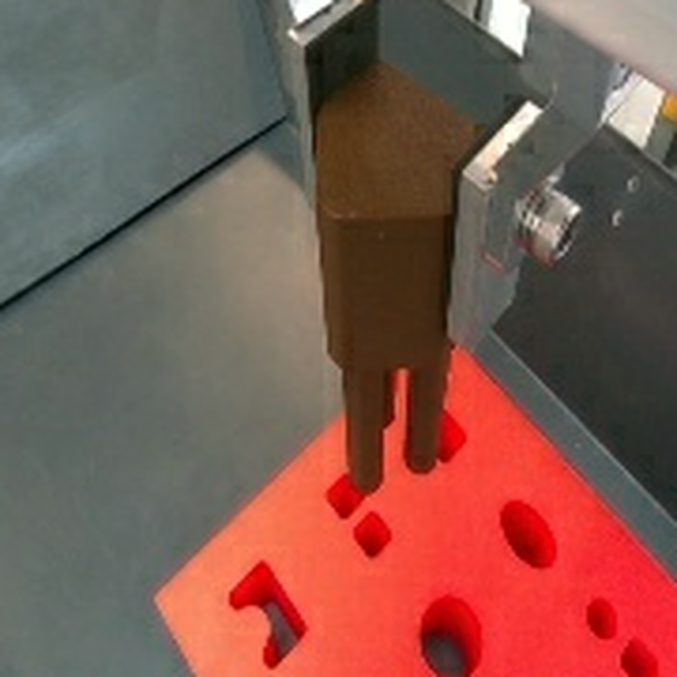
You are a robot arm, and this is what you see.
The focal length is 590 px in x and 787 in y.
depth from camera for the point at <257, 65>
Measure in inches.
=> It's roughly 22.5 in from the lens.
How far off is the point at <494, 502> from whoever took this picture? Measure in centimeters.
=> About 35.4 cm from the camera.
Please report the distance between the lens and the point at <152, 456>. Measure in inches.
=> The camera is 16.8 in from the point at <152, 456>.
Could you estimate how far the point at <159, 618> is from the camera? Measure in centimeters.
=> Maybe 37.2 cm.
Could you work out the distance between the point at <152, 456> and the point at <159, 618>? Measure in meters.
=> About 0.090 m.
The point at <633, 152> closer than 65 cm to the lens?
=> Yes.
